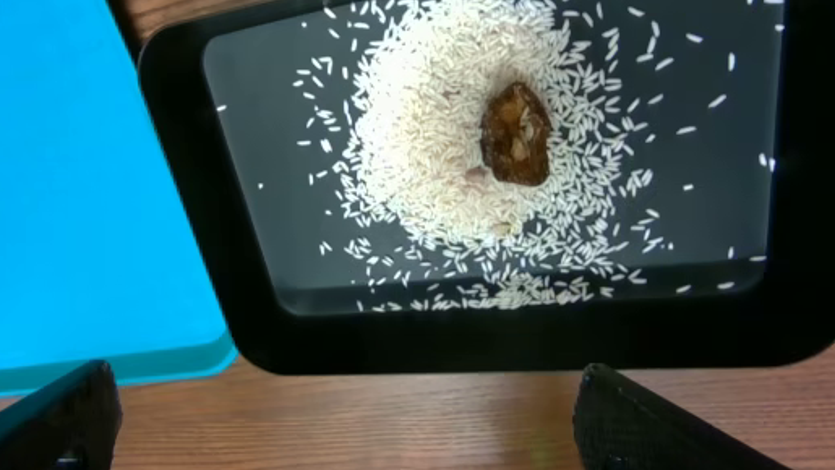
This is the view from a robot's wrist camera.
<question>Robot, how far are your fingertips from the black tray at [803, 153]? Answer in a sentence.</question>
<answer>The gap between the jaw tips and the black tray at [803, 153] is about 22.4 cm.</answer>
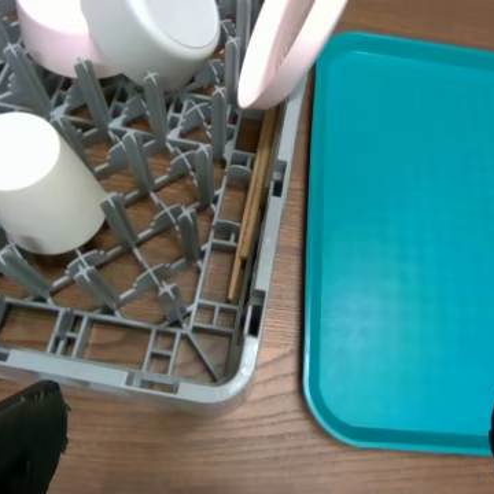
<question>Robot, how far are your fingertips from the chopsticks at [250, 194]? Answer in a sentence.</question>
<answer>The gap between the jaw tips and the chopsticks at [250, 194] is about 29.9 cm.</answer>
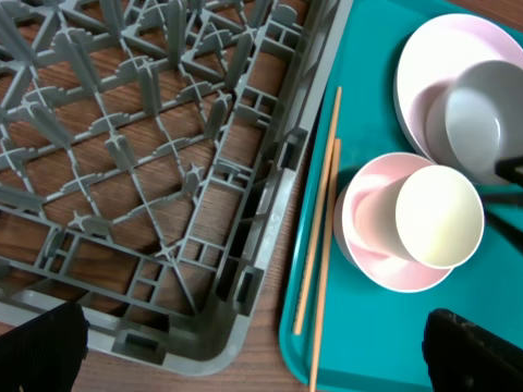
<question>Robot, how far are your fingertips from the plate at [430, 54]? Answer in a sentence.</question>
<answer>The gap between the jaw tips and the plate at [430, 54] is about 38.5 cm.</answer>
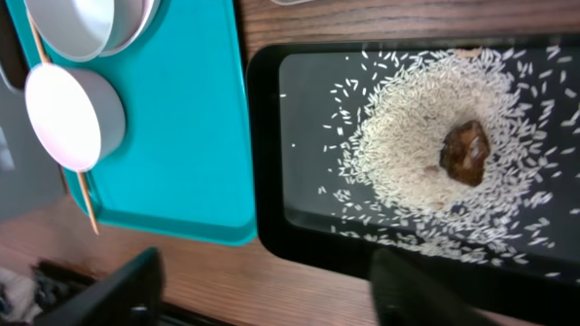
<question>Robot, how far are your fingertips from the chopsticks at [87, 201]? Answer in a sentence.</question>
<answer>The gap between the jaw tips and the chopsticks at [87, 201] is about 41.2 cm.</answer>
